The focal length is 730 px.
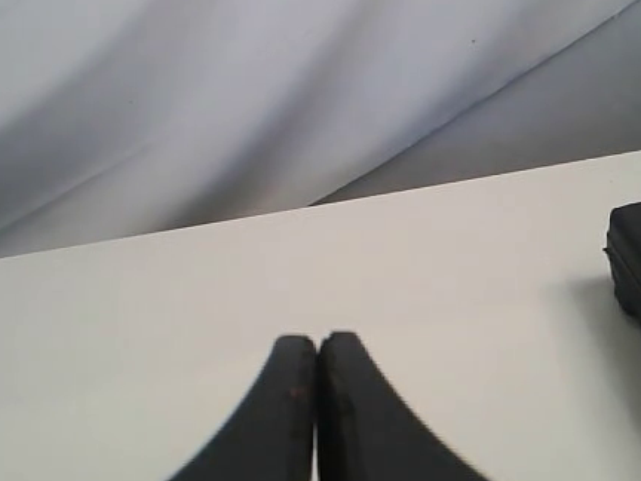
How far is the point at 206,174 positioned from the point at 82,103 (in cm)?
17.9

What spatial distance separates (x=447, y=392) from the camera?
439 millimetres

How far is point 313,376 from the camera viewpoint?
0.100 m

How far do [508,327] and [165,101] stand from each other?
0.592 m

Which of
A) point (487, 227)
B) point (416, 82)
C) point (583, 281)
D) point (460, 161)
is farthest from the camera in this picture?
point (460, 161)

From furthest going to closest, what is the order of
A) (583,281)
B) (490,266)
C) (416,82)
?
(416,82)
(490,266)
(583,281)

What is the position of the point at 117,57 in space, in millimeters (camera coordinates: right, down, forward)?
(-251, -227, 898)

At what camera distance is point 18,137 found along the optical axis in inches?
36.66

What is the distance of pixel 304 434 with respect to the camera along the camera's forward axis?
3.36 inches

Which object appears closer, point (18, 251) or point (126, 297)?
point (126, 297)

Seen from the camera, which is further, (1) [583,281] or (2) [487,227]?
(2) [487,227]

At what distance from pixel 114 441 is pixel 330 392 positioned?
405mm

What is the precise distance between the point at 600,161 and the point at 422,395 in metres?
0.353

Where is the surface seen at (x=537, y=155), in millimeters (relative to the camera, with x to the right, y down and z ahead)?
(295, -116, 994)

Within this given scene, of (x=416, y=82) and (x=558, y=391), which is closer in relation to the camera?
(x=558, y=391)

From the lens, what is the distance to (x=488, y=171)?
1.002 meters

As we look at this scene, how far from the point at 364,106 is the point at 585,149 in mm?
310

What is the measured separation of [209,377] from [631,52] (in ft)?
2.348

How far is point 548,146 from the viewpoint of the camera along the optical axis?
988mm

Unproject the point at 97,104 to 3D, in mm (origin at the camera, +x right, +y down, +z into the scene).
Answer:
(-284, -173, 923)

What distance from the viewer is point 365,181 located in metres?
1.001

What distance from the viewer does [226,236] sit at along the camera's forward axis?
0.697 meters

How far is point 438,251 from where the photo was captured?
589 millimetres
